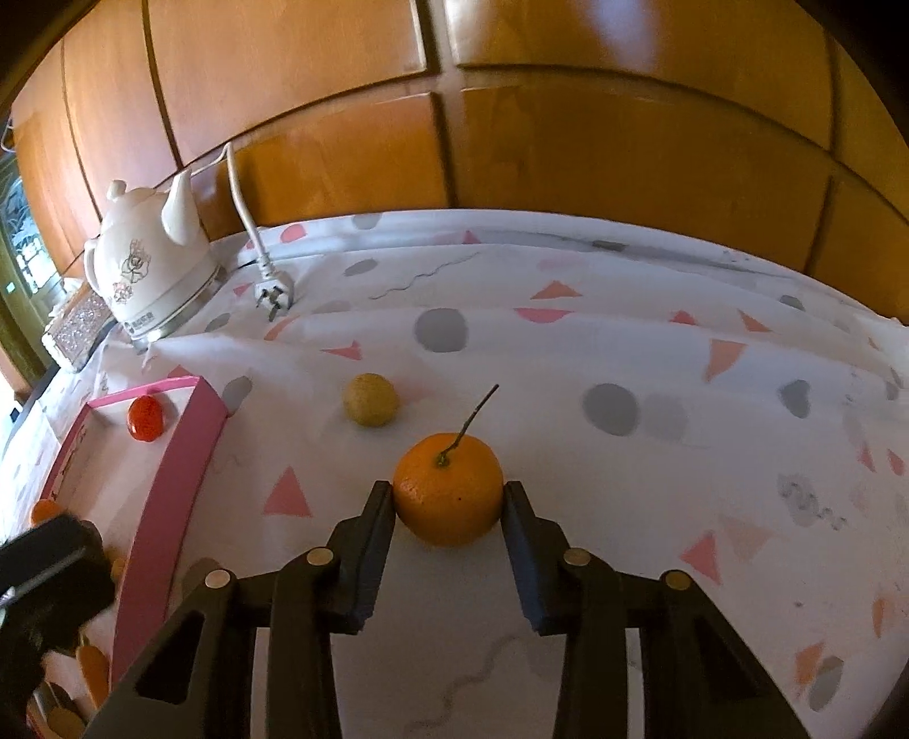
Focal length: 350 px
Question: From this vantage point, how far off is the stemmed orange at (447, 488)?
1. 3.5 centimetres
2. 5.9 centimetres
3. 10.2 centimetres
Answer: 3. 10.2 centimetres

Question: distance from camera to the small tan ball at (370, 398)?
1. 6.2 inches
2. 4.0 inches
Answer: 1. 6.2 inches

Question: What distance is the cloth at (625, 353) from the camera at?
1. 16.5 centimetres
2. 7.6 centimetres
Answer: 1. 16.5 centimetres

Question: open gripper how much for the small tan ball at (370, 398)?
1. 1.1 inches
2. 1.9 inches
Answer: 1. 1.1 inches

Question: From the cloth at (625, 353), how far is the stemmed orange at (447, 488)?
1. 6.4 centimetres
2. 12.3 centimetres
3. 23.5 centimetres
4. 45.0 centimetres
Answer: 2. 12.3 centimetres

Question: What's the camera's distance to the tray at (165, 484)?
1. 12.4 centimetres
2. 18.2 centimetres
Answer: 1. 12.4 centimetres

